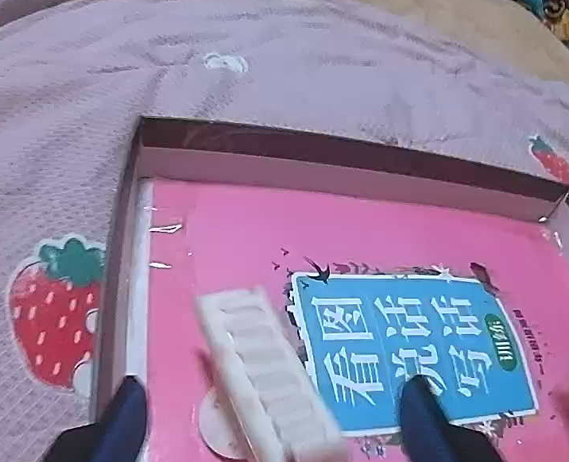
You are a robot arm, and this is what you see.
(1) What's the camera's distance to point (223, 415)?
Solution: The camera is 17.6cm from point (223, 415).
(2) From the viewpoint of this shot, is point (322, 426) under 30cm away? True or false?
Solution: true
(3) Which object has the greater depth, point (233, 133) or point (311, 316)?
Solution: Point (233, 133) is further.
(4) please estimate depth for point (183, 413)
Solution: 17.3cm or so.
(5) Estimate how far from the lens point (133, 35) is.
Solution: Maybe 35.3cm.
(6) If I'm looking through this camera, how far away is point (250, 134)?
Solution: Close to 25.7cm.
(7) Judging from the image, how far is point (250, 134) from point (233, 133)?
Solution: Best guess: 0.9cm.
(8) In the actual world, point (322, 426) is how far from point (223, 415)?
Solution: Best guess: 4.9cm.
